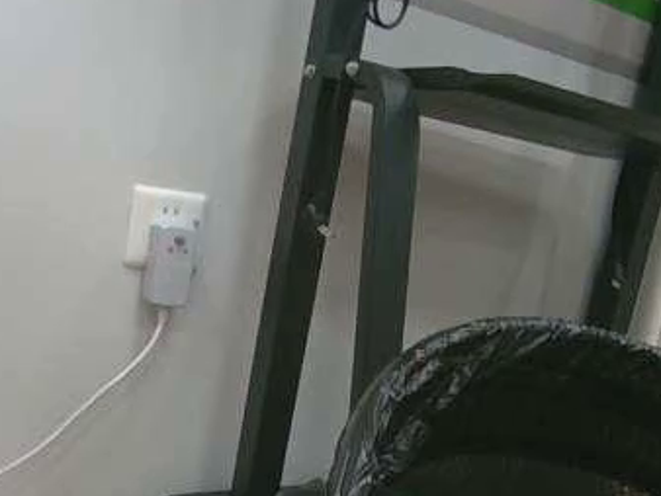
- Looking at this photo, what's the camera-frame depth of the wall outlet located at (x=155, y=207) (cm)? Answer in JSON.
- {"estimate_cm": 81.3}
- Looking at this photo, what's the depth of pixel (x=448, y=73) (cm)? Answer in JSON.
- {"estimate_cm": 66.3}
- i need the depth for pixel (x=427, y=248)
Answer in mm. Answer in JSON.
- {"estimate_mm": 1051}
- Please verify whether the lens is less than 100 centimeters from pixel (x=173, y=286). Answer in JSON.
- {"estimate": true}
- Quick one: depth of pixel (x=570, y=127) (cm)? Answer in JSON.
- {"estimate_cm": 80.4}
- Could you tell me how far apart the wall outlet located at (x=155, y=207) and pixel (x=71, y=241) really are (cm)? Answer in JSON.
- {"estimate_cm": 9.3}
